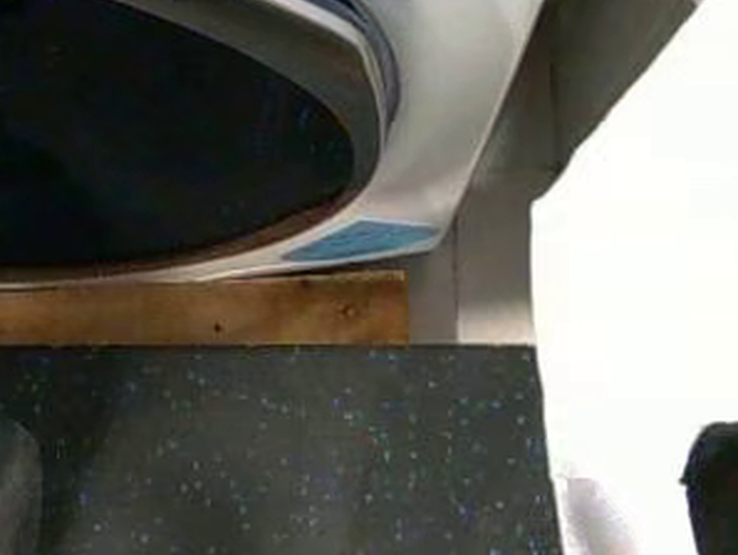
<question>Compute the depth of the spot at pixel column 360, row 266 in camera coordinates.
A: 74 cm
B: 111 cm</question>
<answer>A</answer>
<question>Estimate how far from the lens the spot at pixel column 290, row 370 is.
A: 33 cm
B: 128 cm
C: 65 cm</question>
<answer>C</answer>
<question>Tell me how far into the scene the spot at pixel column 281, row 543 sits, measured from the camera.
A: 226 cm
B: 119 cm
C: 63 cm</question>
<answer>C</answer>
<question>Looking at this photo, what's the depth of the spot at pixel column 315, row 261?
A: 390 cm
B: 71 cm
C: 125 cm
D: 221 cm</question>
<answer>B</answer>
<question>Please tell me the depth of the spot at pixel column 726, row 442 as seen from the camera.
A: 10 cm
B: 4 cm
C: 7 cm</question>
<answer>A</answer>
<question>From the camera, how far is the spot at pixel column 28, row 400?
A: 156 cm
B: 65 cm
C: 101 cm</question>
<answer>B</answer>
